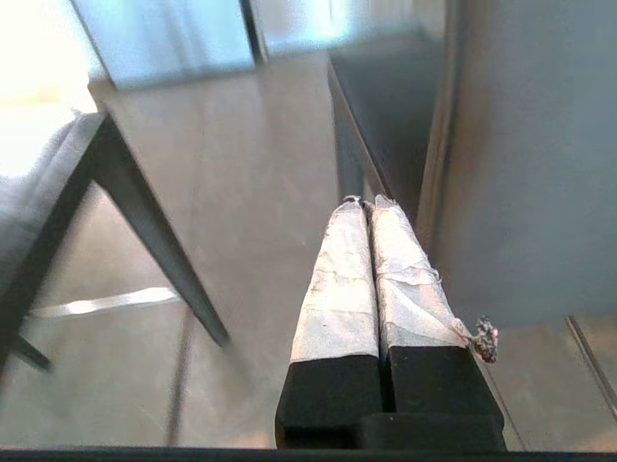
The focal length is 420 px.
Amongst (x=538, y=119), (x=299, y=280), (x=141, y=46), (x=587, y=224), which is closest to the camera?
(x=538, y=119)

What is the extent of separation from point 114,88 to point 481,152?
202.1 centimetres

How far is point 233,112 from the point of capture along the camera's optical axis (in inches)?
63.63

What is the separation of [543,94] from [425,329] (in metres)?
0.123

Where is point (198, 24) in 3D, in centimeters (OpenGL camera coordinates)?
(-44.1, 83.2, -169.4)

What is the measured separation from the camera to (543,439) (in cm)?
70.4

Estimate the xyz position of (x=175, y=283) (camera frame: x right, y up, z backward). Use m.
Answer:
(-0.225, -0.089, -0.714)

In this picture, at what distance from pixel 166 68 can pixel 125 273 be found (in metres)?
1.089

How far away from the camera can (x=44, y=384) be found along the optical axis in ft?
2.932

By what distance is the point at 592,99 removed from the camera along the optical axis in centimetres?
15.6

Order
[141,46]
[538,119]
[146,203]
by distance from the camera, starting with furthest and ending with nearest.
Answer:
[141,46] > [146,203] > [538,119]

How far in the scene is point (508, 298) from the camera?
0.841 feet

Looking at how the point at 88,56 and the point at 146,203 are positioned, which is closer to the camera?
the point at 146,203

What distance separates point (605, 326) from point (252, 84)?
4.959 feet

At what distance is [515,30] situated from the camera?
14.0 cm

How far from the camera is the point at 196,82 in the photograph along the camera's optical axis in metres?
1.826

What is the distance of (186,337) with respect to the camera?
938 millimetres

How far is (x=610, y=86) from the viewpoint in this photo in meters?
0.152

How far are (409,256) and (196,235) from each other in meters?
1.122

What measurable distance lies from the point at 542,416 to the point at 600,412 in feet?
0.349

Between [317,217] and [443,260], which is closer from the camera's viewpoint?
[443,260]

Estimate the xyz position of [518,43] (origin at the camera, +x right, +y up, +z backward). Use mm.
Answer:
(74, 66, -143)

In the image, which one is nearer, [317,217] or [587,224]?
[587,224]
